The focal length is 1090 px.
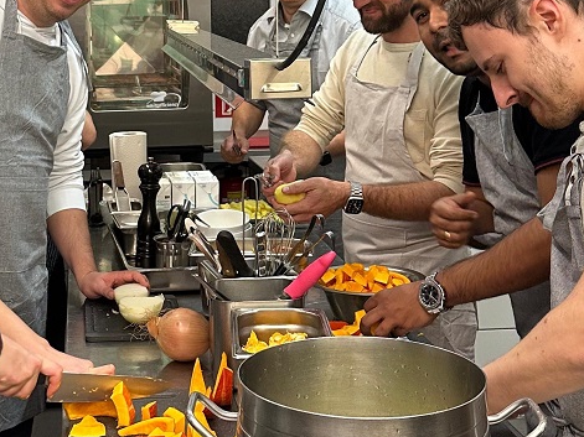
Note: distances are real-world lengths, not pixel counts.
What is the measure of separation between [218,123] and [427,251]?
3071 mm

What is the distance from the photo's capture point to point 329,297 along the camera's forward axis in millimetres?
2332

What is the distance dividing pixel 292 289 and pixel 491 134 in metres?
0.65

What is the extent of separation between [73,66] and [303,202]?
693 mm

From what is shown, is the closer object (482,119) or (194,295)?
(482,119)

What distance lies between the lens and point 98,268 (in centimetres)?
302

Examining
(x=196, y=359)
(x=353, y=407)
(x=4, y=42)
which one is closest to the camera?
(x=353, y=407)

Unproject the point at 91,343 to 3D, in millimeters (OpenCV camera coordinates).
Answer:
(-434, 271, 2345)

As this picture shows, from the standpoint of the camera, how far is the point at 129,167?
12.6 feet

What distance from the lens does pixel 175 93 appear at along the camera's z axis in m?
5.05

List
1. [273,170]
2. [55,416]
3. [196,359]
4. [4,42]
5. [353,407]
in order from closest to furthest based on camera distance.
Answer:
[353,407]
[196,359]
[4,42]
[273,170]
[55,416]

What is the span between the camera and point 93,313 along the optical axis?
8.36ft

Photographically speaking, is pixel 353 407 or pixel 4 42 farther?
pixel 4 42

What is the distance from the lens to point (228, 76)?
2.12 metres

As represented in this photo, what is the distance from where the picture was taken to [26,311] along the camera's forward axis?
2.65 meters

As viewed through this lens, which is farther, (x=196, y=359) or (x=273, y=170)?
(x=273, y=170)

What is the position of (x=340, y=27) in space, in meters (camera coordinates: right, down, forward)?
(0.19, -0.76, 4.38)

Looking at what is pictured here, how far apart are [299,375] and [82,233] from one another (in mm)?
1528

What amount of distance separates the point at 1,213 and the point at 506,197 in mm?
1161

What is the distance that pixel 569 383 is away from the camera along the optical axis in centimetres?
149

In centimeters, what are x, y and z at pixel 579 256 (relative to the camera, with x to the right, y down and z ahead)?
(42, 6, 166)

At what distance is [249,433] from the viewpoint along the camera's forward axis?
3.95ft

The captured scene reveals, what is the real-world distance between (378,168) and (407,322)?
1.01m
